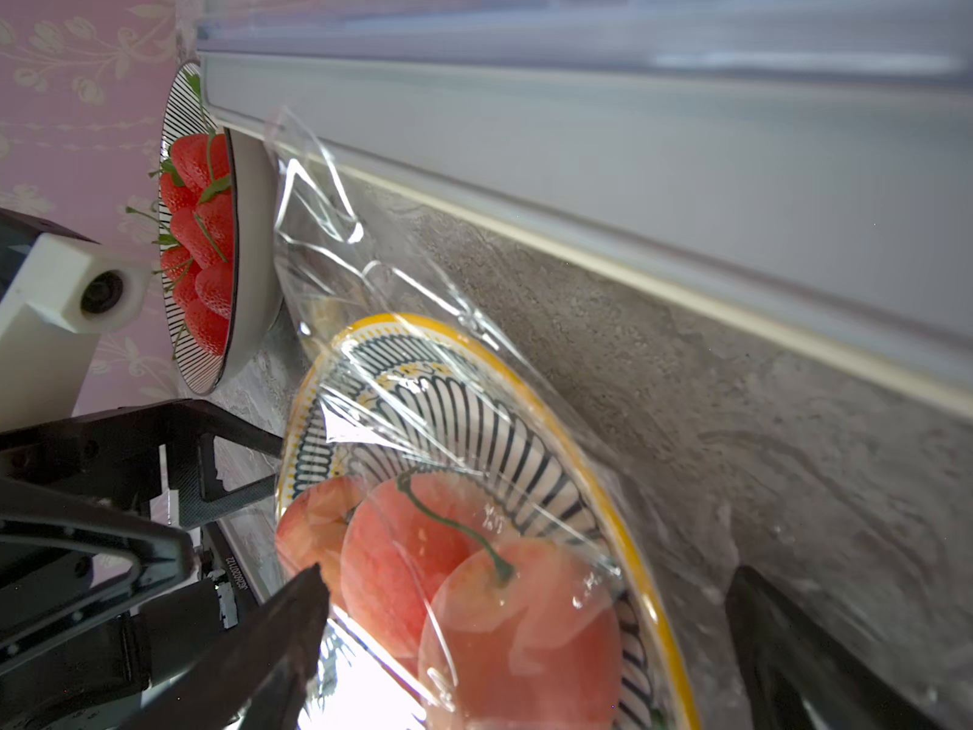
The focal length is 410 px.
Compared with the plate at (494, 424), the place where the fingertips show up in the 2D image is lower.
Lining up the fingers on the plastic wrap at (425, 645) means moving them 2 centimetres left and 1 centimetre down.
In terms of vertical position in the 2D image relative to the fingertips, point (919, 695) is further down.
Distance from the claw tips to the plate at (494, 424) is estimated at 5 centimetres.
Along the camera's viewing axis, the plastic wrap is 9 centimetres out.
